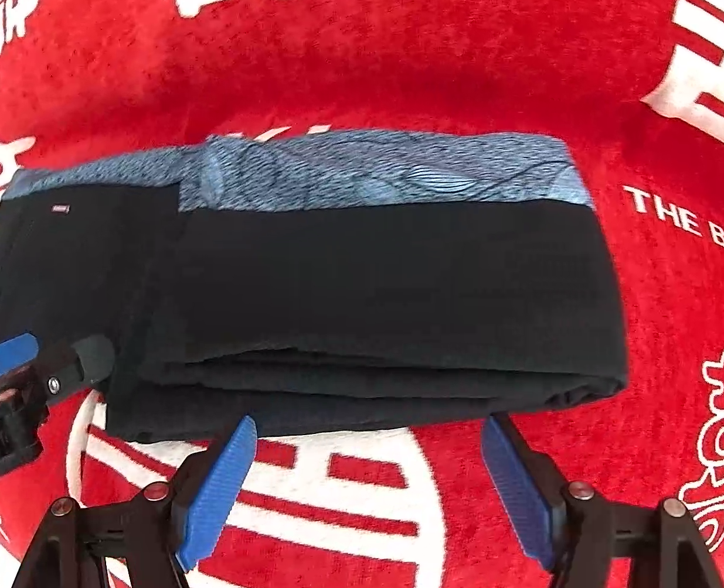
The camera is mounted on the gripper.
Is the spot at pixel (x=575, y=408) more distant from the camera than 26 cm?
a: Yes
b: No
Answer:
b: No
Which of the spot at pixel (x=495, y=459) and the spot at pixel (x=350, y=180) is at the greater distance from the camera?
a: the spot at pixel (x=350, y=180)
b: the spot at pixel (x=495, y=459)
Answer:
a: the spot at pixel (x=350, y=180)
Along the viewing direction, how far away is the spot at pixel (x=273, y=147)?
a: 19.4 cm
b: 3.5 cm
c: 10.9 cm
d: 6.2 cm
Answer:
a: 19.4 cm
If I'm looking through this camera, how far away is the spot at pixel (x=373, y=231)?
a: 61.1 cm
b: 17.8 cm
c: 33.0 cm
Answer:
b: 17.8 cm
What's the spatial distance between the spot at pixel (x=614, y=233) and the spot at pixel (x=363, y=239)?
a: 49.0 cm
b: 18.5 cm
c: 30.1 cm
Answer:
b: 18.5 cm
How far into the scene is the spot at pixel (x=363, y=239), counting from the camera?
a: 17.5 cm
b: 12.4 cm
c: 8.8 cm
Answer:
a: 17.5 cm
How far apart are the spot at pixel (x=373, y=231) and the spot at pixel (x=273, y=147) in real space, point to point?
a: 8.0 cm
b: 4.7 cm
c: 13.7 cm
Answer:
a: 8.0 cm
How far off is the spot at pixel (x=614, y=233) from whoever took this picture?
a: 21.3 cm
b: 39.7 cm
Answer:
a: 21.3 cm
